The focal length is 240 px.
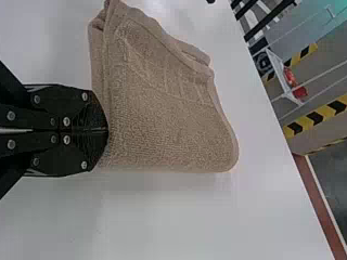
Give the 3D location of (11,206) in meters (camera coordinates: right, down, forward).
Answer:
(-0.110, 0.052, 0.166)

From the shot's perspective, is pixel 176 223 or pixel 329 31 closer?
pixel 176 223

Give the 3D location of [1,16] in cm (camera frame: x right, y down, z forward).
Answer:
(-16.6, -11.0, 23.6)

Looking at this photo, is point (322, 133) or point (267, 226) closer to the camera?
point (267, 226)

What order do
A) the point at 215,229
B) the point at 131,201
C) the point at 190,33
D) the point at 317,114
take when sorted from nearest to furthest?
the point at 131,201 → the point at 215,229 → the point at 190,33 → the point at 317,114

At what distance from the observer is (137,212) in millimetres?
217

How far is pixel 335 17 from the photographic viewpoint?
6.540 ft

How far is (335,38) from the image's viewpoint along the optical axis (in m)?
1.964

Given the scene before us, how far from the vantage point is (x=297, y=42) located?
88.59 inches

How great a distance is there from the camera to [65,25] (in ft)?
0.921

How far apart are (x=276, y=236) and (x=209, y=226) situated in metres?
0.132

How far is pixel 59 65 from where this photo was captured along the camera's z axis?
249 millimetres

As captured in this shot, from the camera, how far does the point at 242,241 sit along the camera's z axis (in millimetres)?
281

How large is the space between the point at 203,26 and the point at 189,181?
1.297 feet

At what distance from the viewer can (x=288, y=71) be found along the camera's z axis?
2007 millimetres

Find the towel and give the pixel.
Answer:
(170,119)

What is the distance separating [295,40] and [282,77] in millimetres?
625

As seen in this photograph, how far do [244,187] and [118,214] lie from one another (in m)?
0.199
